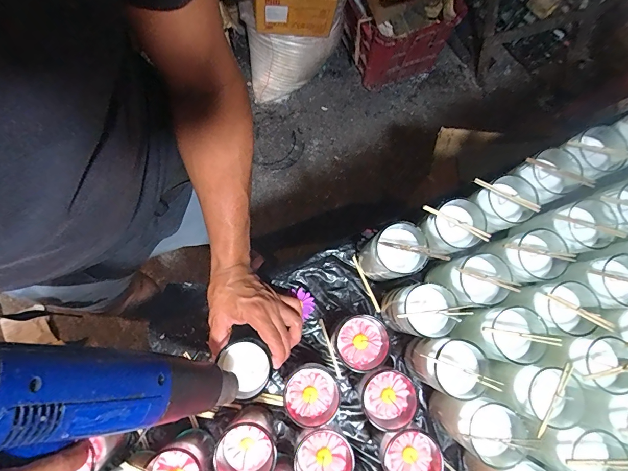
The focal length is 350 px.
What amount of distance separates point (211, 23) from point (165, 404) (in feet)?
1.126

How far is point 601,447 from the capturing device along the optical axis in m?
0.415

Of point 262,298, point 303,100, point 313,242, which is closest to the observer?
point 262,298

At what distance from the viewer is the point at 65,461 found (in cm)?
27.1

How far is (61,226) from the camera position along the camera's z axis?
28.0 centimetres

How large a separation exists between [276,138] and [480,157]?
0.763 m

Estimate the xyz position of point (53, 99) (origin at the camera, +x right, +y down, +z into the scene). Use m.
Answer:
(-0.169, -0.088, 0.225)

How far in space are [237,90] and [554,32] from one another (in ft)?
5.393

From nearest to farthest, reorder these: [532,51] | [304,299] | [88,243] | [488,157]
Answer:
[88,243] → [304,299] → [488,157] → [532,51]

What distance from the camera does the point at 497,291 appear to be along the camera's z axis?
44.5cm

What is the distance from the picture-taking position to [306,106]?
1384mm

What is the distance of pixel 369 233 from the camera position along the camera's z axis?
0.557 m

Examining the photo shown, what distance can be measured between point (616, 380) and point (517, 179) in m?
0.279

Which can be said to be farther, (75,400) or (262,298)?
(262,298)

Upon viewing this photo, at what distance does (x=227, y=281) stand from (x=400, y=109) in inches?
47.17

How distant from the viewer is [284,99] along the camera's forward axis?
54.20 inches

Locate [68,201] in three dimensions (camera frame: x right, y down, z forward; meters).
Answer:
(-0.194, -0.027, 0.273)

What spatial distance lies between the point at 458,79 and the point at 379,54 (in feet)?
1.441

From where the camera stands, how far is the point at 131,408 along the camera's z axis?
0.287 m

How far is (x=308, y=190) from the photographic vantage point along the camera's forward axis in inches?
51.99

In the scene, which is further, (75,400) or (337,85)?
(337,85)

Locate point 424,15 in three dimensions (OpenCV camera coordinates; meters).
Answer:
(0.360, -0.718, 1.131)

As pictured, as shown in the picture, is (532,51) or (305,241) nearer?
(305,241)
